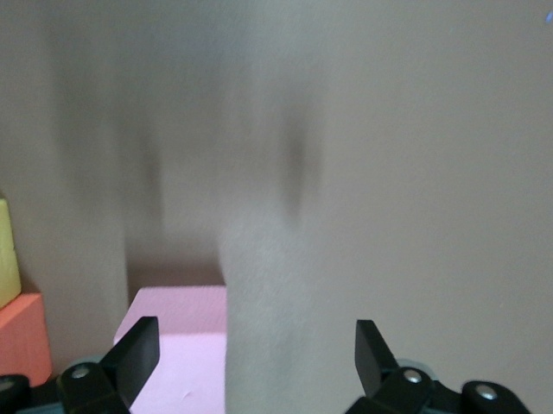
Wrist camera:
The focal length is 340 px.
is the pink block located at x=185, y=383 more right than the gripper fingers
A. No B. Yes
A. No
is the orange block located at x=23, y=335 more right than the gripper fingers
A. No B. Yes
A. No
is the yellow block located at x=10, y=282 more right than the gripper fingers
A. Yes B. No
B. No
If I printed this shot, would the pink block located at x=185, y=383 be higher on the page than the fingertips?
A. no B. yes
A. no
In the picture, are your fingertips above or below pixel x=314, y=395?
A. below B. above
B. above
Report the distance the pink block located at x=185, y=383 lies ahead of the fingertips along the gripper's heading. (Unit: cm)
1.1 cm
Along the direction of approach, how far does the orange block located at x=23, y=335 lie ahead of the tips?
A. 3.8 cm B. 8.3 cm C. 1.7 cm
A. 3.8 cm
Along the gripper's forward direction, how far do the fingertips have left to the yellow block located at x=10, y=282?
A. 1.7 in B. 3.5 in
A. 1.7 in
